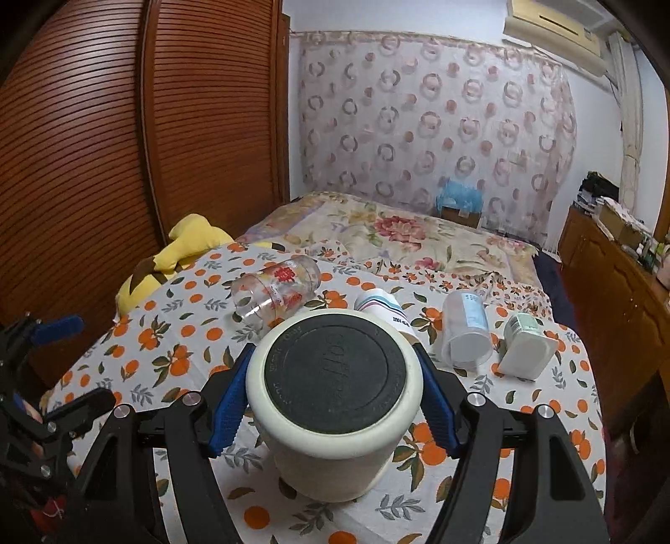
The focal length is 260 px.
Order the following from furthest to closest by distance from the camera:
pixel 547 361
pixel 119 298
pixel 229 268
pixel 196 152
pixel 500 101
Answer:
pixel 500 101, pixel 196 152, pixel 119 298, pixel 229 268, pixel 547 361

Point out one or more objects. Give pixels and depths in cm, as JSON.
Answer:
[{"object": "cream cup", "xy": [335, 422], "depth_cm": 7.4}, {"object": "small white container", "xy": [527, 350], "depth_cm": 22.1}, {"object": "plastic cup", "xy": [464, 334], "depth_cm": 23.4}]

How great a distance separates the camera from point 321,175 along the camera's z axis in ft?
7.227

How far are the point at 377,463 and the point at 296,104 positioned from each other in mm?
2470

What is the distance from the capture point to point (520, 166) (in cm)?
144.2

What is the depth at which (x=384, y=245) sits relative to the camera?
42.04 inches

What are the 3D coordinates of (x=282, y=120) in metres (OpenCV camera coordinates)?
(-0.297, -0.940, 1.269)

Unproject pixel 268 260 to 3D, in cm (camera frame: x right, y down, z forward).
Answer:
(-11.1, -3.6, 43.2)

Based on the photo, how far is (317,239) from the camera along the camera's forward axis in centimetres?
104.5

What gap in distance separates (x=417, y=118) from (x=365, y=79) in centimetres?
53.2

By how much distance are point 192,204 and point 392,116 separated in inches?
65.07

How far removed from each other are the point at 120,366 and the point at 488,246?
139.9 cm

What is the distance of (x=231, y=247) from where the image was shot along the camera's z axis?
1.546ft

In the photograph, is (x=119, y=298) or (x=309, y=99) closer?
(x=119, y=298)

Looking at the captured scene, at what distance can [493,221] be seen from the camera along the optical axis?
175.9cm

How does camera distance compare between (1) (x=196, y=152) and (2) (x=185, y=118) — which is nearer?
(2) (x=185, y=118)

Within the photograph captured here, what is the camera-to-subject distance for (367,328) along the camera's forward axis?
0.106 m

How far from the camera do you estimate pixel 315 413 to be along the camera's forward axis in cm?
7.6
